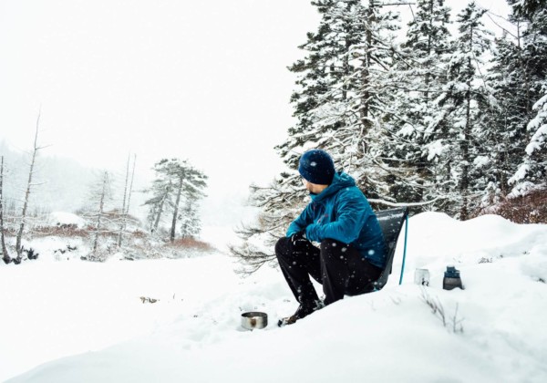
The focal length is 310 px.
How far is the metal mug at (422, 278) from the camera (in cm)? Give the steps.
Edge pixels: (422, 268), (422, 285)
Physical span ≈ 15.8 cm
Span in the image = 285 - 268 = 17 px
Distance from the camera = focal length · physical span / span in the image = 310 · 15.8 / 17 = 288.1 cm
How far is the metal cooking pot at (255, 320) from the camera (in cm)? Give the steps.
Edge pixels: (241, 320), (268, 320)
Physical span ≈ 29.4 cm
Span in the image = 268 - 241 = 27 px
Distance from the camera = focal length · physical span / span in the image = 310 · 29.4 / 27 = 337.6 cm
